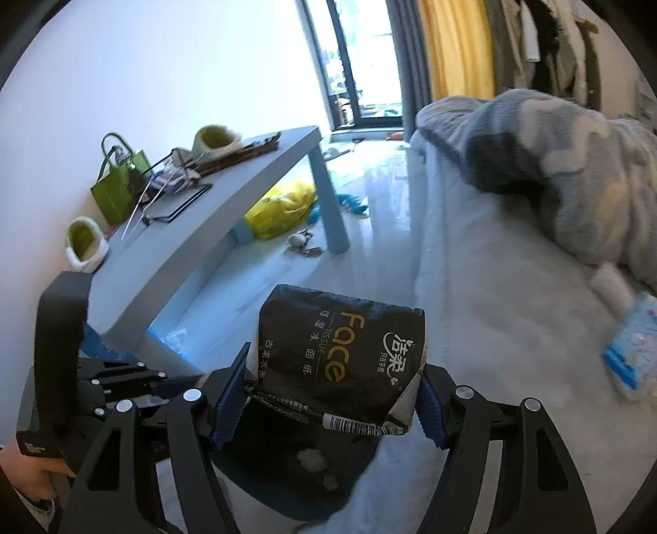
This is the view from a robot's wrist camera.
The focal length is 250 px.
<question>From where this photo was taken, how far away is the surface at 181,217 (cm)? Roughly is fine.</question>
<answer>38 centimeters</answer>
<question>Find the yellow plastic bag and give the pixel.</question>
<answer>283,208</answer>
